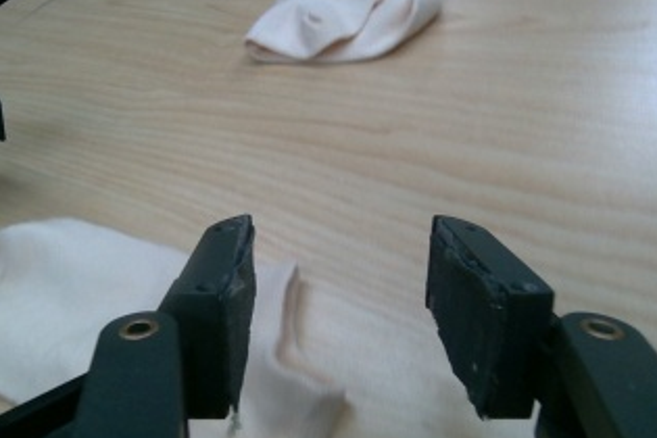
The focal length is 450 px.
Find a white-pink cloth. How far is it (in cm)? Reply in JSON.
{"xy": [338, 19], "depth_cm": 24.6}
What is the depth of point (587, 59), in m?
0.200
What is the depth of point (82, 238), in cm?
19.6
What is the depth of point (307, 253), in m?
0.176
